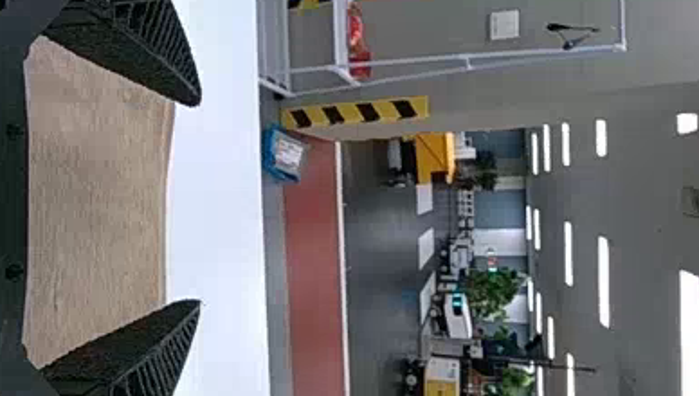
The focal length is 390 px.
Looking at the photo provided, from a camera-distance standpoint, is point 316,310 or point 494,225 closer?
point 316,310

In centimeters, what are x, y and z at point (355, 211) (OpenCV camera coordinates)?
(5.8, 12.3, 353.2)

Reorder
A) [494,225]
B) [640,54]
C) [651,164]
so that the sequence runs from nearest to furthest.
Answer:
[640,54], [651,164], [494,225]

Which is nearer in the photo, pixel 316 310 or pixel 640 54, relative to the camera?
pixel 640 54

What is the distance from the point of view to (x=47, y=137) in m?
0.229

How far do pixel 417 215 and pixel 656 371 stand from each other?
359.7 cm

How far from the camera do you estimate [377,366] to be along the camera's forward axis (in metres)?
4.056

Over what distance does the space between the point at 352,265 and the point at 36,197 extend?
10.606 feet

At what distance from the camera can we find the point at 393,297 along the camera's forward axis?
4.761 metres

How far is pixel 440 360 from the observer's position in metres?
5.232

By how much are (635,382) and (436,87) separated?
469.9 centimetres

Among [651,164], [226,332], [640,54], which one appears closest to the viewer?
[226,332]

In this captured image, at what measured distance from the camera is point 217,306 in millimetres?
367

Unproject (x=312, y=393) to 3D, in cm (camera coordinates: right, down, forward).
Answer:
(-24.7, 131.4, 259.8)

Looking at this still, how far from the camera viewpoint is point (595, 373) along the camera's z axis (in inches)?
231.70

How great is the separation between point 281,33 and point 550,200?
7965mm

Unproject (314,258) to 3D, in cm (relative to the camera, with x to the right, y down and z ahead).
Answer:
(-23.7, 41.1, 265.5)

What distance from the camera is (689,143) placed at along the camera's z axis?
10.453 ft

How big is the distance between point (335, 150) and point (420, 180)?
177.3 cm

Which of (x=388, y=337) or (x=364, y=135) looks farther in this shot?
(x=388, y=337)

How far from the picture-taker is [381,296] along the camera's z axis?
424.7 cm

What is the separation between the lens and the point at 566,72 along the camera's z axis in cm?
168.7

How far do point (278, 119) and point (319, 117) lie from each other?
0.758 ft
